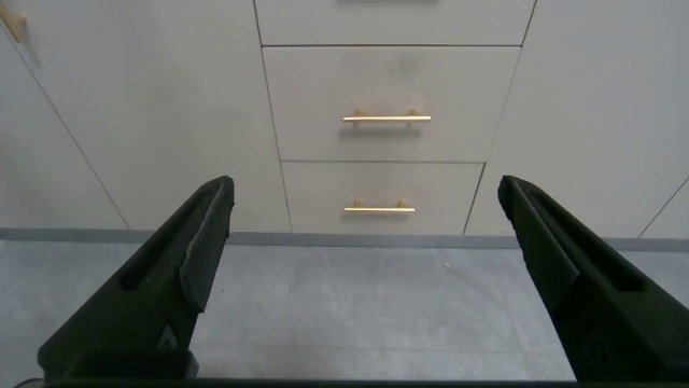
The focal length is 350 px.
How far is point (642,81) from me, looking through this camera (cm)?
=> 61.0 centimeters
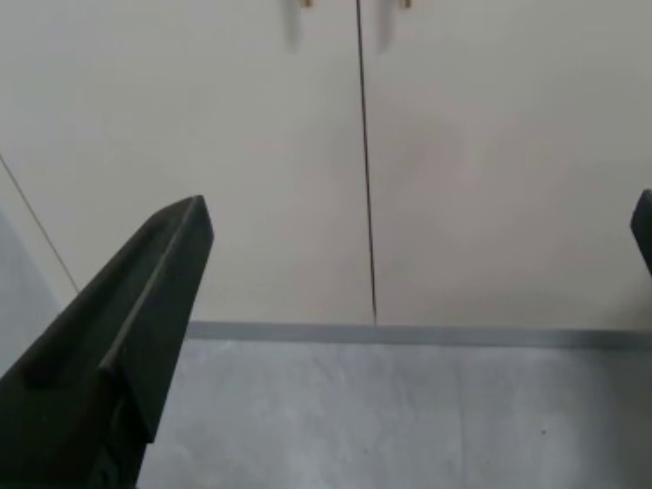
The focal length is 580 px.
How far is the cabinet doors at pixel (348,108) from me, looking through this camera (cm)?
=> 56.5 centimeters
